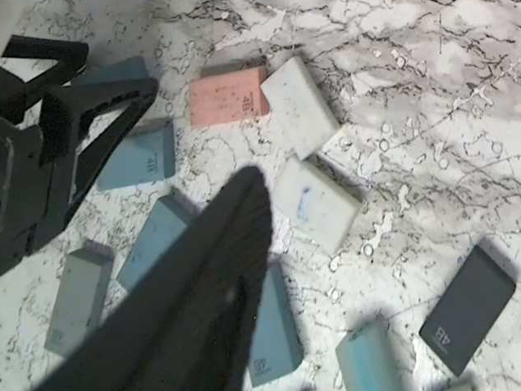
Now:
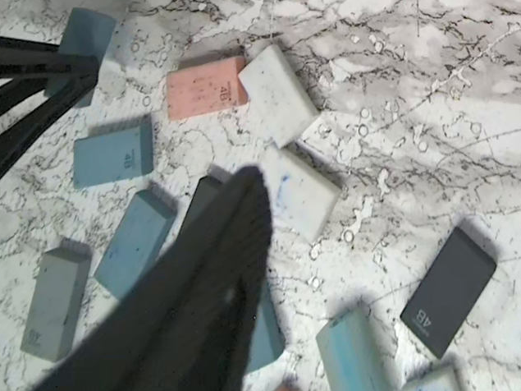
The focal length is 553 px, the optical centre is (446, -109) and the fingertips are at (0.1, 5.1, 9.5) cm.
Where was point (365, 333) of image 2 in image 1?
[384, 347]
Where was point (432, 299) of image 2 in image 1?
[450, 316]
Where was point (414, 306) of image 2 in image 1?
[433, 323]
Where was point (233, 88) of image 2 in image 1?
[255, 98]
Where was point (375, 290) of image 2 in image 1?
[394, 304]
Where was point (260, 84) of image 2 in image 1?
[282, 95]
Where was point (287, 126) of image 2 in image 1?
[308, 138]
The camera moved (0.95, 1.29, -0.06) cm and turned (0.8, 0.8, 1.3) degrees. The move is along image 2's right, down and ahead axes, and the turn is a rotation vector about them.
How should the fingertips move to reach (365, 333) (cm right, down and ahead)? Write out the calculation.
In image 1: (384, 347)
Lens distortion: small
With the camera's turn undone = (384, 347) rotated by (-0.8, -0.8, -1.3) degrees = (386, 362)
Parallax in y = 362 - 333 = 29 px
Pixels from centre = 362 - (-109) = 471 px
Depth = (focal length * move down - pixels from centre * move ahead) / parallax = (553 * 1.29 - 471 * (-0.06)) / 29 = (713.37 - (-28.26)) / 29 = 741.63 / 29 = 25.6 cm
Right of the camera ~ -3.7 cm
Down from the camera ~ 19.1 cm
From the fingertips = (right, down, depth) - fingertips = (-3.7, 19.1, 25.6) - (0.1, 5.1, 9.5) = (-3.8, 14.0, 16.1) cm
Between the fingers? no
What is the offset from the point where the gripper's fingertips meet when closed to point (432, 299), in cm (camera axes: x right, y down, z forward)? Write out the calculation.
In image 1: (450, 316)
Lens distortion: small
With the camera's turn undone = (450, 316) rotated by (-0.8, -0.8, -1.3) degrees = (452, 328)
Parallax in y = 328 - 299 = 29 px
Pixels from centre = 328 - (-109) = 437 px
Depth = (focal length * move down - pixels from centre * move ahead) / parallax = (553 * 1.29 - 437 * (-0.06)) / 29 = (713.37 - (-26.22)) / 29 = 739.59 / 29 = 25.5 cm
Right of the camera ~ -0.6 cm
Down from the camera ~ 17.6 cm
From the fingertips = (right, down, depth) - fingertips = (-0.6, 17.6, 25.5) - (0.1, 5.1, 9.5) = (-0.7, 12.5, 16.0) cm
Between the fingers? no
